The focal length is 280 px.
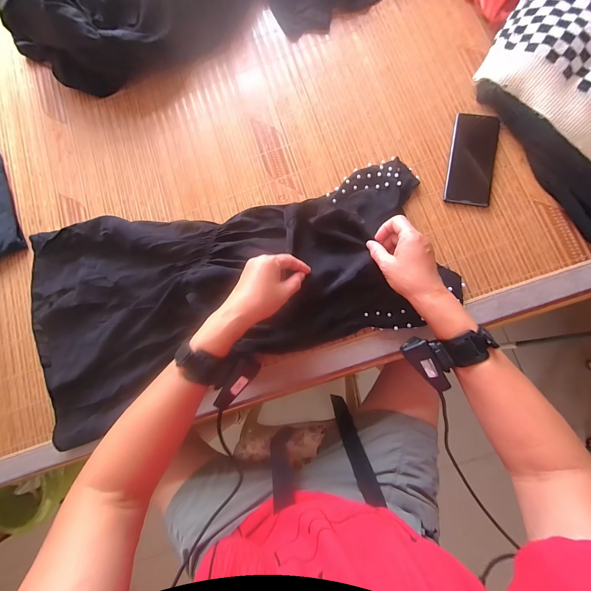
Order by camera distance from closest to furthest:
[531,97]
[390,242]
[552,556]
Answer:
[552,556] → [390,242] → [531,97]

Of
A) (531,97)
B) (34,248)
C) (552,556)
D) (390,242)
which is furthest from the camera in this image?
(34,248)

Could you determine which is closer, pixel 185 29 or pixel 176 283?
pixel 176 283

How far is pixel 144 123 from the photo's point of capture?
1.824ft

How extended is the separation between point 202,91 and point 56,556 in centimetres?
68.8

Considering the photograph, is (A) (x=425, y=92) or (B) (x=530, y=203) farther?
(A) (x=425, y=92)

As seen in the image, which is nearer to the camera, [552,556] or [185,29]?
[552,556]

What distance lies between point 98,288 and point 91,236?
93mm

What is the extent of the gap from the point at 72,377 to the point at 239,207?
15.93 inches

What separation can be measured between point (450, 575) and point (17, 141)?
964 mm

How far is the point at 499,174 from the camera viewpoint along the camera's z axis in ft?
1.538

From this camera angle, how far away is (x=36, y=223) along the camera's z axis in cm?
54.5

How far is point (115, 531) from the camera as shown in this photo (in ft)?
0.835

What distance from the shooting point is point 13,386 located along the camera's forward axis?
1.631 ft

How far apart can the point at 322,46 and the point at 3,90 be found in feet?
2.258

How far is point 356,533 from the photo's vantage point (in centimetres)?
27.5

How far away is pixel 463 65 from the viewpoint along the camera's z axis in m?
0.509

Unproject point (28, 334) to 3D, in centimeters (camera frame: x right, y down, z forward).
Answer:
(-48.9, 7.2, 51.3)

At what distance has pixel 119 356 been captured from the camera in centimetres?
46.9

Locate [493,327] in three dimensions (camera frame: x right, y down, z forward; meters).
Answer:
(0.310, 0.050, 0.438)

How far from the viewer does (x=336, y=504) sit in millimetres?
336

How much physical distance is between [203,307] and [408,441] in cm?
41.2

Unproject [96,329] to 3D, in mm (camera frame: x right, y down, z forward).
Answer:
(-344, 60, 483)
